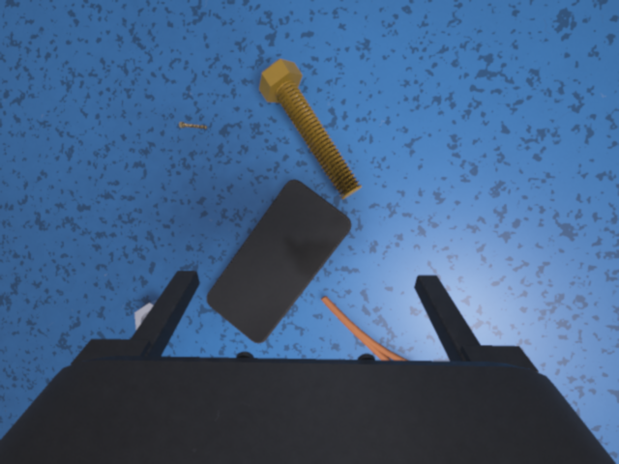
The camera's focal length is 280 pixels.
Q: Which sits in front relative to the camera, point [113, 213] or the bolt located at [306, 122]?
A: The bolt located at [306, 122].
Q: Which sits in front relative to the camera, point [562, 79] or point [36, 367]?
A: Point [562, 79].
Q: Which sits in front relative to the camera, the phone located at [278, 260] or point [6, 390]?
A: The phone located at [278, 260].
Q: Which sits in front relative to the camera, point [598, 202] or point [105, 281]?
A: Point [598, 202].
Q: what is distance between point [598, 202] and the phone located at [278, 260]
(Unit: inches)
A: ~10.1in.
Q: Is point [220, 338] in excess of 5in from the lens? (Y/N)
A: Y.
